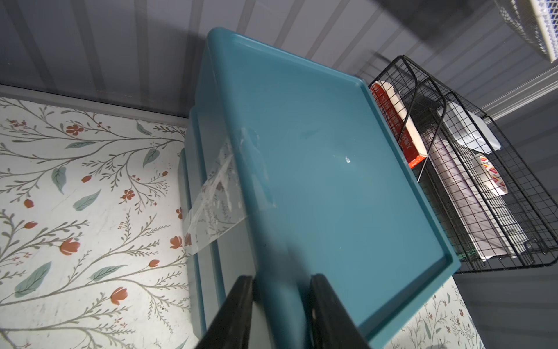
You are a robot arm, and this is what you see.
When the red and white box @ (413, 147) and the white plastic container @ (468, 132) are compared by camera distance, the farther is the white plastic container.
